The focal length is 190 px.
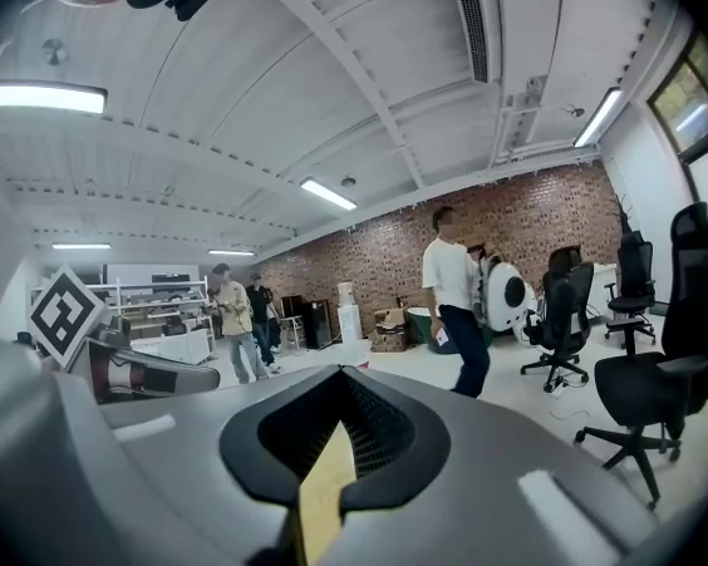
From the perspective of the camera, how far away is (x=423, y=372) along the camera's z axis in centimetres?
216.7

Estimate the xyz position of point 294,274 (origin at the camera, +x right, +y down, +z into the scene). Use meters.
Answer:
(-1.546, -0.228, 4.764)

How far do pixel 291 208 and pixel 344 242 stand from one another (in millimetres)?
1304

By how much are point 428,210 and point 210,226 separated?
14.546 ft

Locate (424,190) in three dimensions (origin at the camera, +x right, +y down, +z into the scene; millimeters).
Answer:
(1285, -1663, 3108)

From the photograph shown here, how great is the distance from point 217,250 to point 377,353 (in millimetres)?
4284

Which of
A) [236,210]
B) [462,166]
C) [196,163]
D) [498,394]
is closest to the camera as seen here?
[498,394]

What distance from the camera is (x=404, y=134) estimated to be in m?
1.99

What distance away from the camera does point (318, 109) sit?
1470 mm

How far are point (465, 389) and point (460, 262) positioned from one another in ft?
2.80

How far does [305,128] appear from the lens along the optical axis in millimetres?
1691

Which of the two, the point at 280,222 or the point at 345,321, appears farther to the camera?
the point at 280,222

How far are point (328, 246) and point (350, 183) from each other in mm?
1973

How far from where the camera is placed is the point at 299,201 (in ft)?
10.10

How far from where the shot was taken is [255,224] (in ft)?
12.60

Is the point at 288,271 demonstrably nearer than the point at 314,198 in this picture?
No

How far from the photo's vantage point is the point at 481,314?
3.597 ft

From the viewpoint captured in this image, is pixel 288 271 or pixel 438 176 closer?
pixel 438 176

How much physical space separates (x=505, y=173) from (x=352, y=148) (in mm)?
2517

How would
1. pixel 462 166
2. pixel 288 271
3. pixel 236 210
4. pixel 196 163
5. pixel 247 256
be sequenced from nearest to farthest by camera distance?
pixel 196 163, pixel 462 166, pixel 236 210, pixel 288 271, pixel 247 256

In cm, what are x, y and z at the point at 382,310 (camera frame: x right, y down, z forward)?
(49.1, 47.9, 325.1)

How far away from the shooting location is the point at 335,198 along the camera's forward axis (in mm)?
2674

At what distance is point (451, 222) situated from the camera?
1.22 metres
